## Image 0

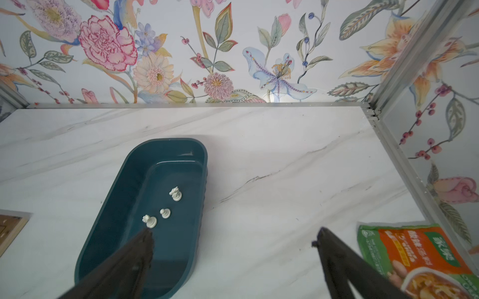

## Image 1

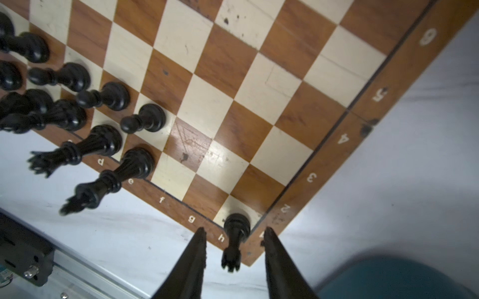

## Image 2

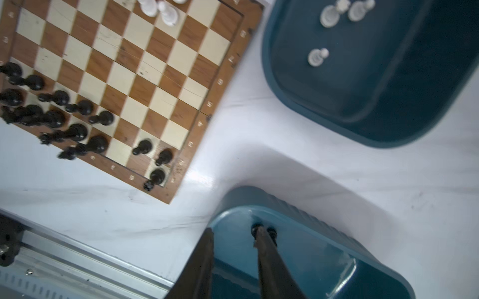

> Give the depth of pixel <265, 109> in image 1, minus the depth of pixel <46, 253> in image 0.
-8.0 inches
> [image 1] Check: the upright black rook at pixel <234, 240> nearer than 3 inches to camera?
no
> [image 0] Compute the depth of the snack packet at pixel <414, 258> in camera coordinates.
9.7 inches
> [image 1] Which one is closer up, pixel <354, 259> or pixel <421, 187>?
pixel <421, 187>
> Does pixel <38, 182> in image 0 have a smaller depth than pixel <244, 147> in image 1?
no
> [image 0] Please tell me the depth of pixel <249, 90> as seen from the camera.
20.4 inches
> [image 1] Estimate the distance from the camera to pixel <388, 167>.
4.0 inches
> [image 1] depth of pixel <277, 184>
4.0 inches
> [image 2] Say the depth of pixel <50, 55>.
7.1 inches
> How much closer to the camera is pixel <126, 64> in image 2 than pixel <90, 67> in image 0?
12.6 inches
